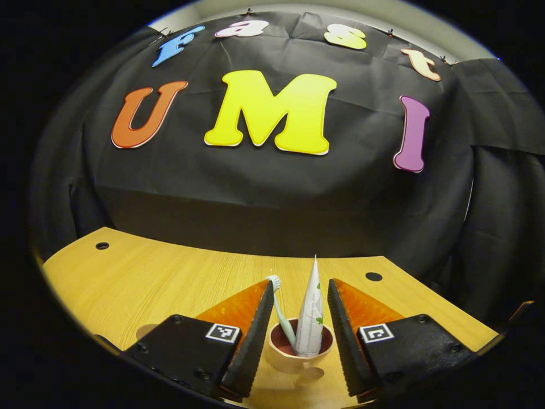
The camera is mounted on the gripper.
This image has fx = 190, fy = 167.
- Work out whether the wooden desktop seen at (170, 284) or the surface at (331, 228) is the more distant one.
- the surface at (331, 228)
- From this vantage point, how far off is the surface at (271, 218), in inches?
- Roughly 18.7 inches from the viewpoint.
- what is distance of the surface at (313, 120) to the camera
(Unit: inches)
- About 16.7 inches.
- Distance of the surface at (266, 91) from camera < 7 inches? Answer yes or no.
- no
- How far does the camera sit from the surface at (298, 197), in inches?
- Depth: 18.2 inches.
